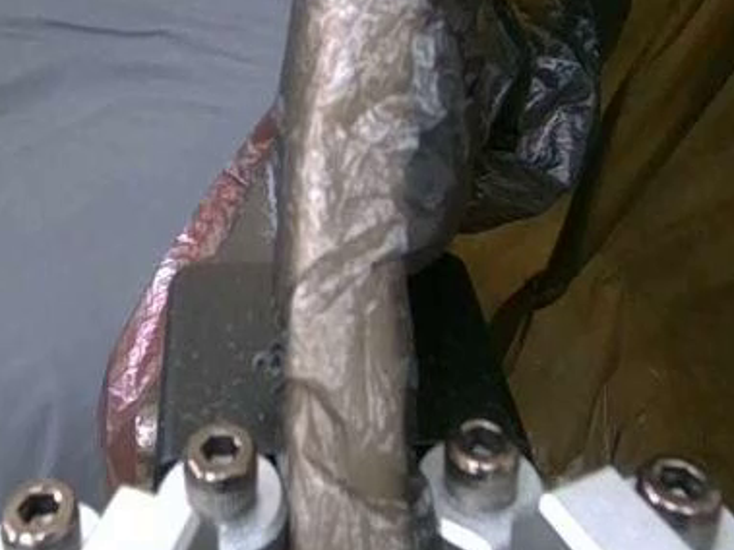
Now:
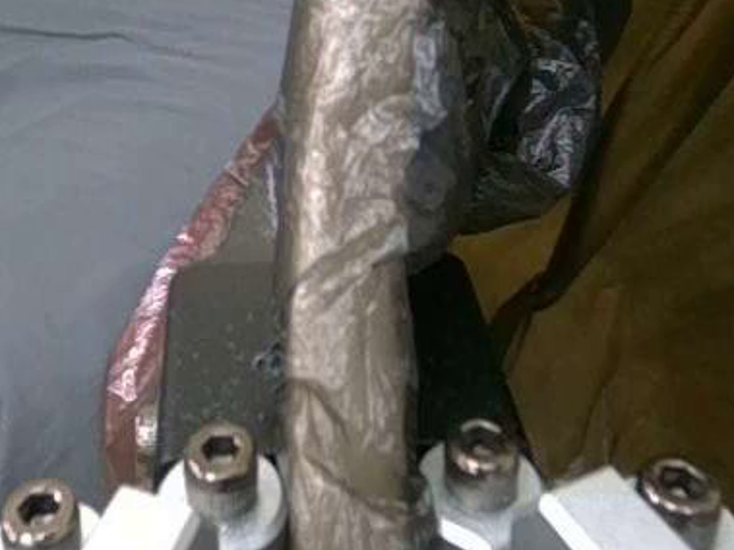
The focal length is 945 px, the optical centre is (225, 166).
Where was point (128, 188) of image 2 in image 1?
[175, 189]
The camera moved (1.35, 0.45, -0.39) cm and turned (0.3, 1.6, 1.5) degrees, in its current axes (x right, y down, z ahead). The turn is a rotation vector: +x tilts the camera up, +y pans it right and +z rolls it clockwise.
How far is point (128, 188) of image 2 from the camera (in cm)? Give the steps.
Same point in image 1: (175, 189)
Lens distortion: small
With the camera's turn undone = (175, 189) rotated by (-0.3, -1.6, -1.5) degrees = (149, 196)
Parallax in x = 149 - 128 = 21 px
Pixels from centre = 149 - 225 = -76 px
Depth = (focal length · move right - pixels from centre · move ahead) / parallax = (945 · 1.35 - (-76) · (-0.39)) / 21 = (1275.75 - 29.64) / 21 = 1246.11 / 21 = 59.3 cm
